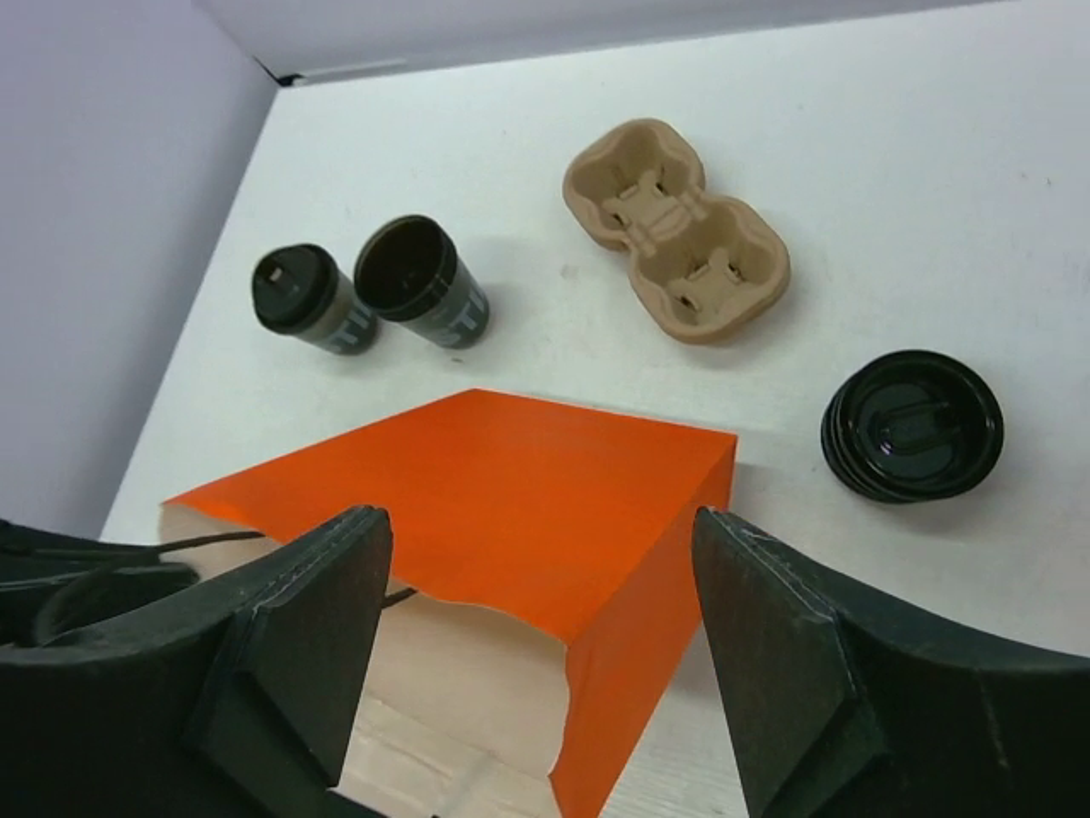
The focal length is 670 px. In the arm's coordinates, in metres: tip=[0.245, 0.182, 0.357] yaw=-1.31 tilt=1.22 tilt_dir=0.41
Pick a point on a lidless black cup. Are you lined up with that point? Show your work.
Lidless black cup: at (414, 280)
Where the gripper would land if lowered vertically: (683, 565)
Gap right in the picture: about -0.227 m
Gap up in the picture: about 0.249 m
Picture right, in the arm's axes = (cos(yaw), sin(yaw)) = (cos(-1.31), sin(-1.31)) = (0.258, -0.966)
Picture up, in the arm's axes = (-sin(yaw), cos(yaw)) = (0.966, 0.258)
Move = gap right * picture right + gap up * picture up = -0.227 * (0.258, -0.966) + 0.249 * (0.966, 0.258) = (0.182, 0.284) m
New position = tip + move = (0.245, 0.182) + (0.182, 0.284) = (0.427, 0.466) m
Length of the move = sqrt(0.182^2 + 0.284^2) = 0.337 m
Lined up (within 0.02 m)? 0.337 >= 0.02, so no
